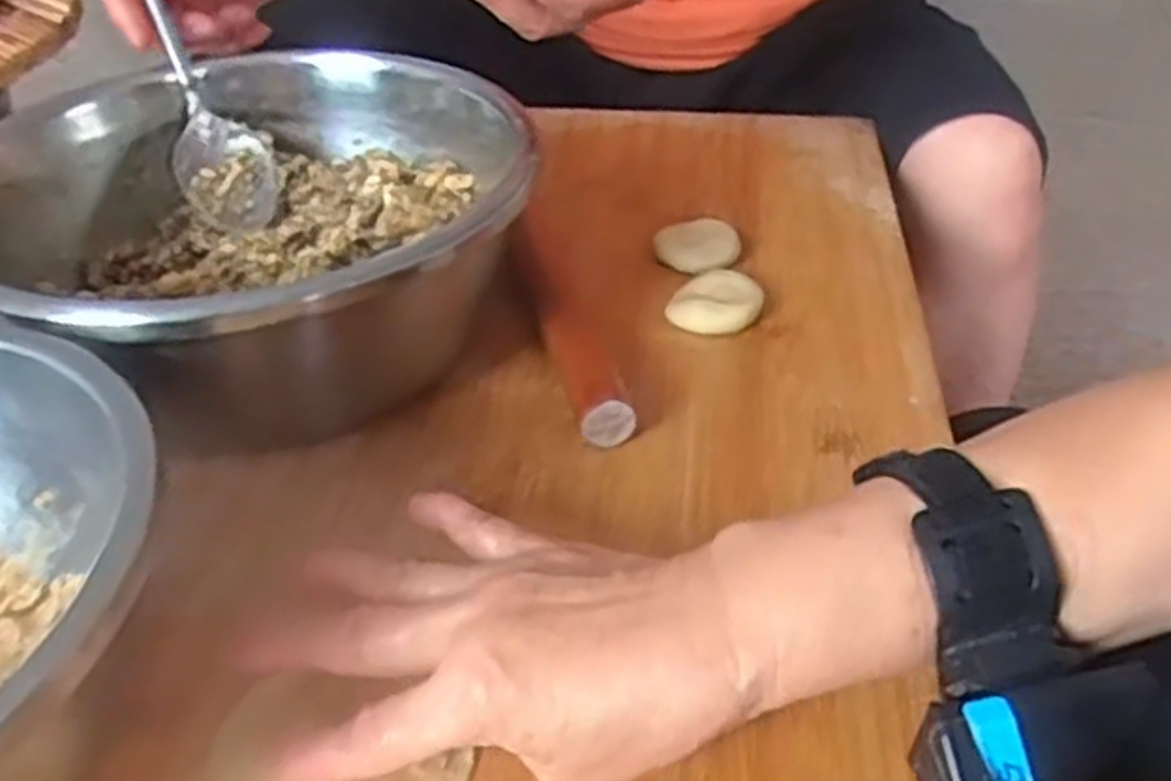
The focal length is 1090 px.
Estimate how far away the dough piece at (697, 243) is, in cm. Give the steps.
Endpoints: (655, 256), (740, 236)
Physical size: about 4.9 cm
Size in the image = sqrt((740 - 655)^2 + (256 - 236)^2) = 87 px
Depth = focal length * physical size / size in the image = 1090 * 4.9 / 87 = 61.4 cm
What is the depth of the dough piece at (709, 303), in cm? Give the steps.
Endpoints: (667, 304), (765, 304)
Physical size: about 5.0 cm
Size in the image = 765 - 667 = 98 px
Depth = focal length * physical size / size in the image = 1090 * 5.0 / 98 = 55.6 cm
